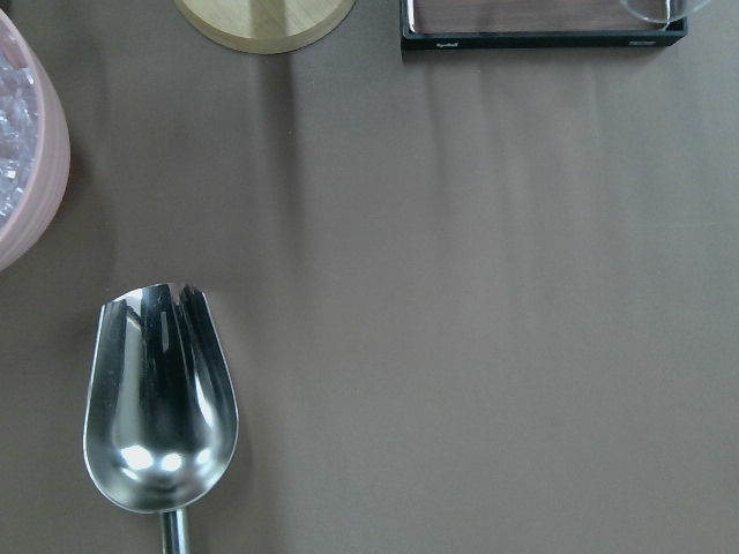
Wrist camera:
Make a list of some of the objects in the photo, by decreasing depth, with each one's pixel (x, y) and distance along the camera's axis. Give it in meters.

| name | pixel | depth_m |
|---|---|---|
| black rectangular tray | [425, 24] | 0.397 |
| round wooden board | [262, 27] | 0.385 |
| metal ice scoop | [161, 423] | 0.344 |
| pink bowl | [45, 186] | 0.305 |

